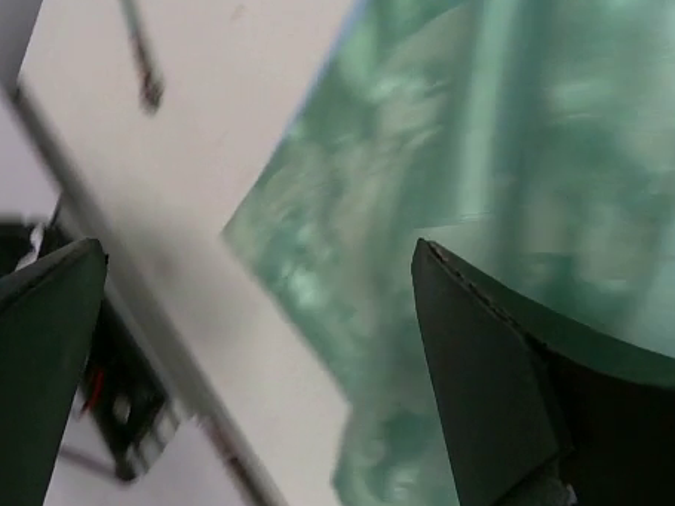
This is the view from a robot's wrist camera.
> Point to the cloth.
(549, 92)
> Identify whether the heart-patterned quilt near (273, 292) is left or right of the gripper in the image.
I can't see the heart-patterned quilt here.
